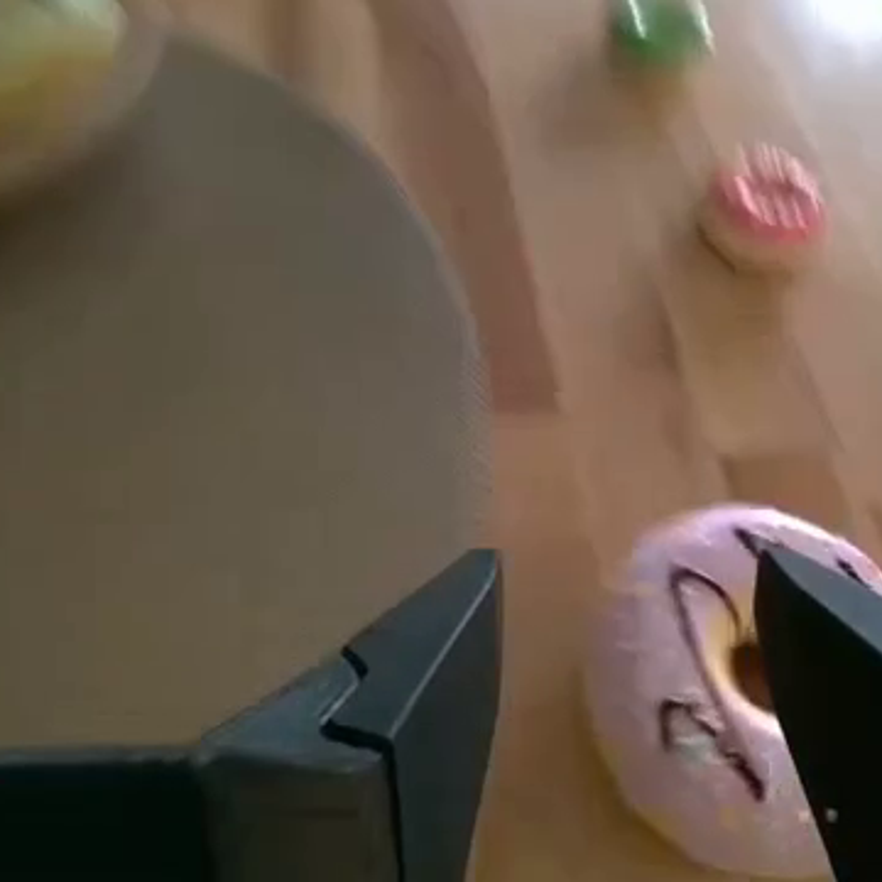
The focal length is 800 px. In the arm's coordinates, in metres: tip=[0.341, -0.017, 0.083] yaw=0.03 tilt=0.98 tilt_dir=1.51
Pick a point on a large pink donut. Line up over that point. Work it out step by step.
Large pink donut: pixel (689, 699)
Spot straight below the gripper: (554, 758)
Gap right in the picture ≈ 0.025 m
Gap up in the picture ≈ 0.006 m
Picture right, in the arm's axes = (cos(yaw), sin(yaw)) = (cos(0.03), sin(0.03)) = (1.000, 0.030)
Picture up, in the arm's axes = (-sin(yaw), cos(yaw)) = (-0.030, 1.000)
Move = gap right · picture right + gap up · picture up = 0.025 · (1.000, 0.030) + 0.006 · (-0.030, 1.000) = (0.025, 0.007) m
Goal = tip + move = (0.341, -0.017) + (0.025, 0.007) = (0.366, -0.010) m
Length of the move = √(0.025² + 0.007²) = 0.026 m
Lined up to begin with (within 0.02 m)? 0.026 ≥ 0.02, so no
